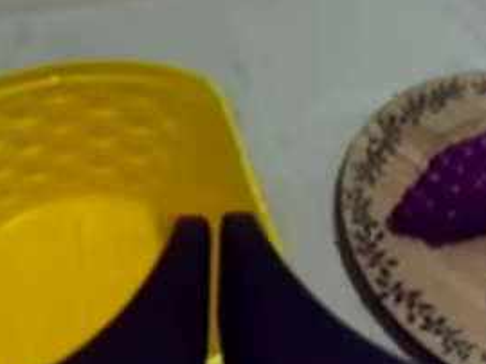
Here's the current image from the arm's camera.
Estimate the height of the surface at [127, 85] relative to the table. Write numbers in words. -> four inches
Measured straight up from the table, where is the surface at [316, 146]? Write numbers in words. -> zero inches
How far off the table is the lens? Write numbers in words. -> fifteen inches
